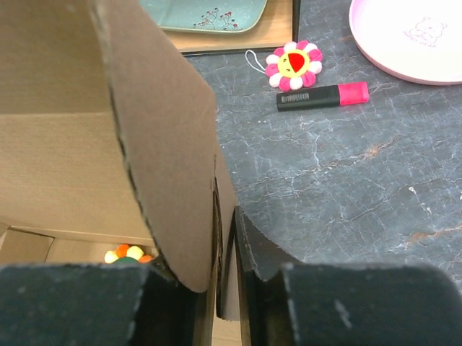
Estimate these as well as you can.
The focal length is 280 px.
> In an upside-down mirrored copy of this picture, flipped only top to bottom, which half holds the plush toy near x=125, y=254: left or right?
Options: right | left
left
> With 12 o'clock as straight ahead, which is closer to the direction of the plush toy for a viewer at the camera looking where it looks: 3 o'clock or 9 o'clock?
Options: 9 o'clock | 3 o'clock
9 o'clock
